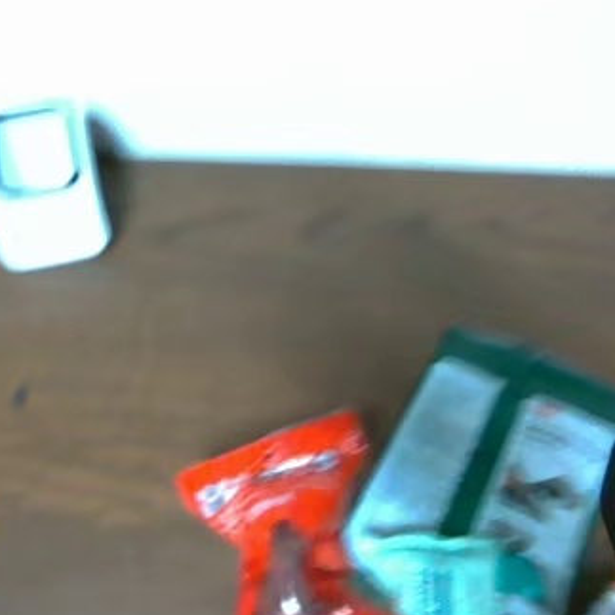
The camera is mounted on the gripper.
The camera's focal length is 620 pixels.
Question: How far from the camera would you say the red snack packet at (267, 494) is?
A) 0.18 meters B) 1.35 meters C) 0.36 meters D) 0.70 meters
Answer: C

